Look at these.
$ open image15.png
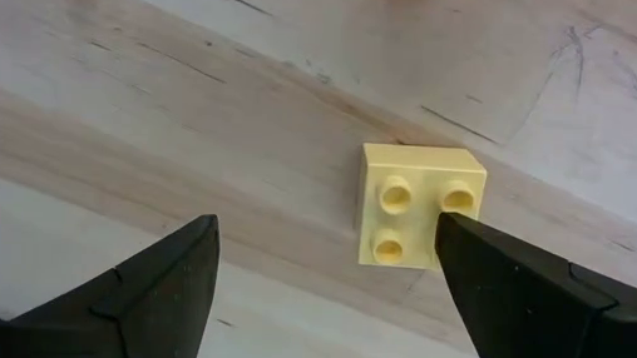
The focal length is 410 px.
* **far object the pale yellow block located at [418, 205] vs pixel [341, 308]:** pixel [341, 308]
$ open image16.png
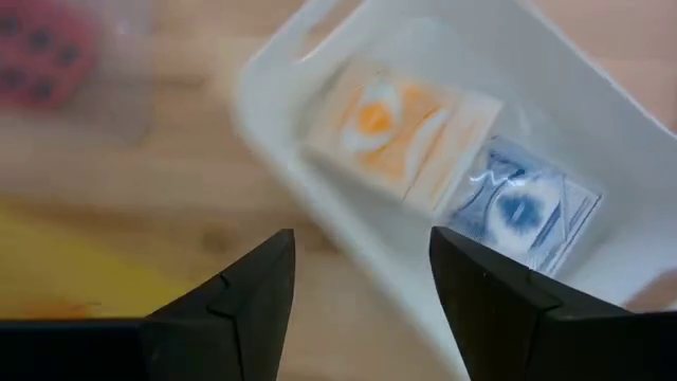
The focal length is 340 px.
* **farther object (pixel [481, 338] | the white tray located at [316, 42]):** the white tray located at [316, 42]
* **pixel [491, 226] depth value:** 7 in
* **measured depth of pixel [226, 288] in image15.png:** 6 in
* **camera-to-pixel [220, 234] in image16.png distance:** 9 in
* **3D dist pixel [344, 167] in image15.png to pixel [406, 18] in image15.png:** 2 in
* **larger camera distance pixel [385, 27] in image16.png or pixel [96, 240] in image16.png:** pixel [96, 240] in image16.png
